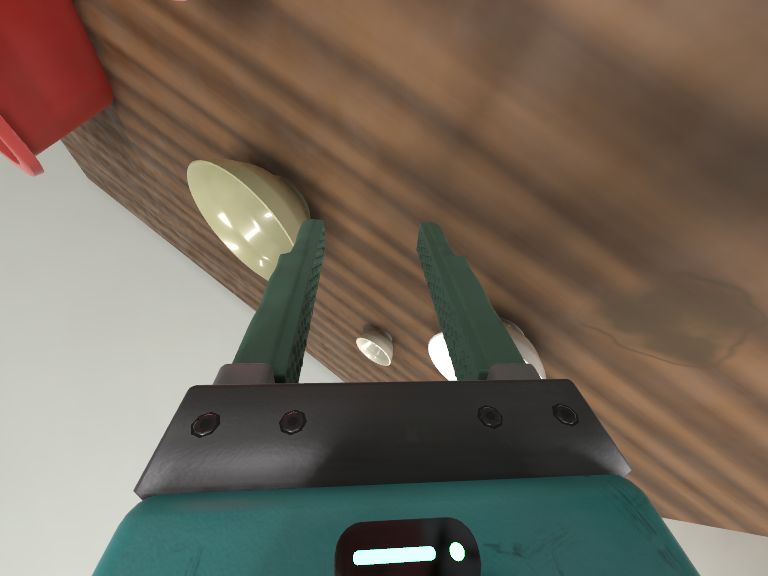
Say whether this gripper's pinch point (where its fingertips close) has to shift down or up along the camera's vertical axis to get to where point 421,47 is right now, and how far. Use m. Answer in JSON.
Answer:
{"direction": "up", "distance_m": 0.122}

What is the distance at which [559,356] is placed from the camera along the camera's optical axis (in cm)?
31.0

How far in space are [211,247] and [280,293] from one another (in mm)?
686

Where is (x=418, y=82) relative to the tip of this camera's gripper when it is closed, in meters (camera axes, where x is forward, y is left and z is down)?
(0.041, -0.030, -0.110)

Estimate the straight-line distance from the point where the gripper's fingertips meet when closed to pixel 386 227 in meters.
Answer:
0.161

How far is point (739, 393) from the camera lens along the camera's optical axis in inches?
9.07

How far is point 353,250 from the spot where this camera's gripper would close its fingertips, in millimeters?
222

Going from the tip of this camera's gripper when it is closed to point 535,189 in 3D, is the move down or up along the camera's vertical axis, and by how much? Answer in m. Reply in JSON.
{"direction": "up", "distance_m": 0.040}

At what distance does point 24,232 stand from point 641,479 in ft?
4.501

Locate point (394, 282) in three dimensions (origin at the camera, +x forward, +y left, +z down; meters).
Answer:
(0.383, -0.013, -0.007)

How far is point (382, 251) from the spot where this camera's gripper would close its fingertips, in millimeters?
188

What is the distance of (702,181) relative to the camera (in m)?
0.162

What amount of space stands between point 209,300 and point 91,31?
1.989ft

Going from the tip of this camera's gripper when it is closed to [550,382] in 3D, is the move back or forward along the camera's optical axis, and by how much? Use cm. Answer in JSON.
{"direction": "back", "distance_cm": 9.9}

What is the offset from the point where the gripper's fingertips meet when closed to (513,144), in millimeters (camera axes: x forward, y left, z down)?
(35, -91, -65)

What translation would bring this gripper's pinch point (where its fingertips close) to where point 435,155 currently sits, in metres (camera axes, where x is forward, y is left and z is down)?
(0.070, -0.046, -0.074)

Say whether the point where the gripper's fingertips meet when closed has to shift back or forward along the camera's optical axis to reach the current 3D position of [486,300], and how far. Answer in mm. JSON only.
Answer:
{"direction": "back", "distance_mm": 58}

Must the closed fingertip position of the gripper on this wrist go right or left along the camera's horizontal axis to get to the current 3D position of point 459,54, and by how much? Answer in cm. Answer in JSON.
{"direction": "right", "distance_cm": 5.2}

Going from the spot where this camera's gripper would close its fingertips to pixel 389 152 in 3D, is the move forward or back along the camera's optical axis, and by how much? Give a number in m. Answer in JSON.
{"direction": "forward", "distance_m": 0.092}

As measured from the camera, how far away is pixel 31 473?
1.999 feet
